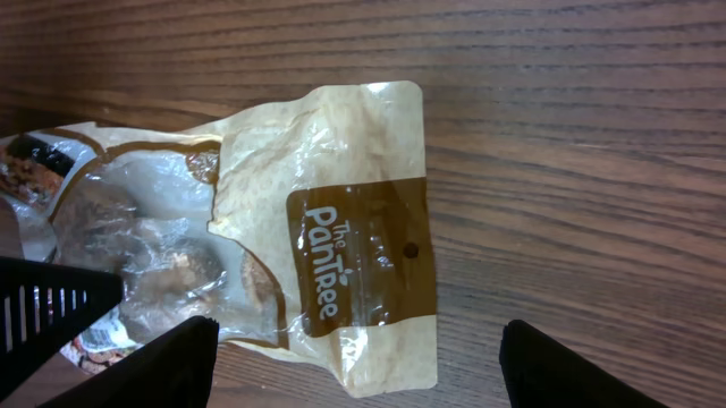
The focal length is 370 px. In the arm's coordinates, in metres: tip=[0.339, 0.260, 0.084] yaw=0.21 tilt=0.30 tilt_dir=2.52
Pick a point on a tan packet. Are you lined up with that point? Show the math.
Tan packet: at (321, 196)
Going straight down, the gripper lands at: (393, 246)
Offset right in the picture: about -0.031 m
Offset up in the picture: about 0.023 m
Picture right, in the arm's axes = (cos(yaw), sin(yaw)) = (cos(0.21), sin(0.21)) = (0.978, 0.208)
Picture up, in the arm's axes = (-sin(yaw), cos(yaw)) = (-0.208, 0.978)
Move = offset right * picture right + offset up * picture up = -0.031 * (0.978, 0.208) + 0.023 * (-0.208, 0.978) = (-0.035, 0.016) m
Target = tip + move = (0.339, 0.260) + (-0.035, 0.016) = (0.304, 0.276) m
Length of the move = sqrt((-0.035)^2 + 0.016^2) = 0.038 m
Lined up (within 0.02 m)? 0.038 >= 0.02, so no
